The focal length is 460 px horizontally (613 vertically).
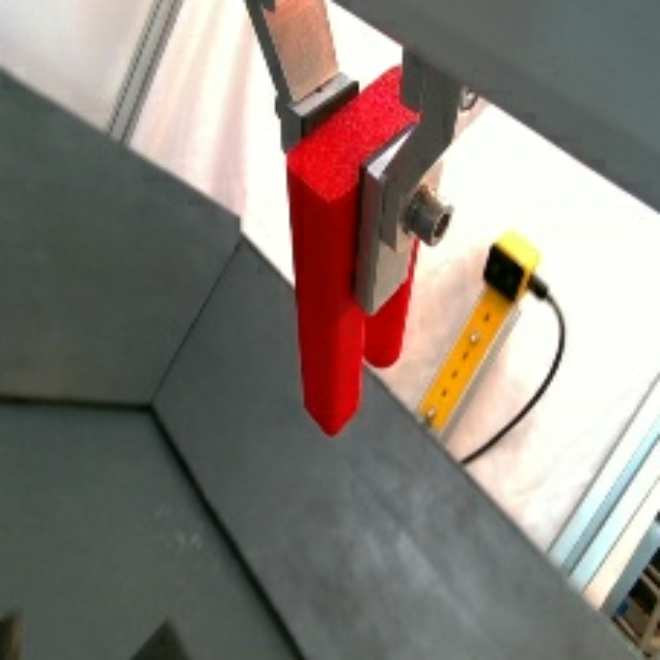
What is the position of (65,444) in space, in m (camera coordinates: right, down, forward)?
(-0.220, 0.071, 0.366)

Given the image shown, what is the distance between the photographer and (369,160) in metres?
0.112

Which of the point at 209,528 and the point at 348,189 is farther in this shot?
the point at 209,528

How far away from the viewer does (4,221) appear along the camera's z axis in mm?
364

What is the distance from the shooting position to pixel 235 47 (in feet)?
2.605

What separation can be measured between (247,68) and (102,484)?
601 mm

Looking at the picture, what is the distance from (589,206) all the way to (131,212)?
1.629 ft

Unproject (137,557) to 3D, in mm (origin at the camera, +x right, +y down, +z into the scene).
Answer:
(-144, 128, 331)

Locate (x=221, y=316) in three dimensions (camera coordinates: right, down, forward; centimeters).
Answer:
(-12.9, -1.1, 53.8)

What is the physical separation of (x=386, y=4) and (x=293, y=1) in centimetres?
3.9

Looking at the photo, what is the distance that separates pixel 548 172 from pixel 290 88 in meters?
0.498

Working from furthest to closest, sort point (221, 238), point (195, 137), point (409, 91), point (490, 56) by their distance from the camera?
point (195, 137) → point (221, 238) → point (409, 91) → point (490, 56)

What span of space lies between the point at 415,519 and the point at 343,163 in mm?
347

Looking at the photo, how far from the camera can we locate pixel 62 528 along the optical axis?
1.009 feet

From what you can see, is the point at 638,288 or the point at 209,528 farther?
the point at 638,288

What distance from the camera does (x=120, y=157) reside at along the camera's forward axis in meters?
0.467

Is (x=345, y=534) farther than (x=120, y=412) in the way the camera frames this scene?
No

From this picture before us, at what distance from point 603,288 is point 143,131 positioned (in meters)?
0.825

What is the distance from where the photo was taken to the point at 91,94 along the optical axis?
89.3cm

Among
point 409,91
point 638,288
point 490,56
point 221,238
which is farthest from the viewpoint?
point 221,238

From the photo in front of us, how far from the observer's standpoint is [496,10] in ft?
0.220

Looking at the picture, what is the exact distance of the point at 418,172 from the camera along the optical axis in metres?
0.099

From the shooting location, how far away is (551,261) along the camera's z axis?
1.699ft
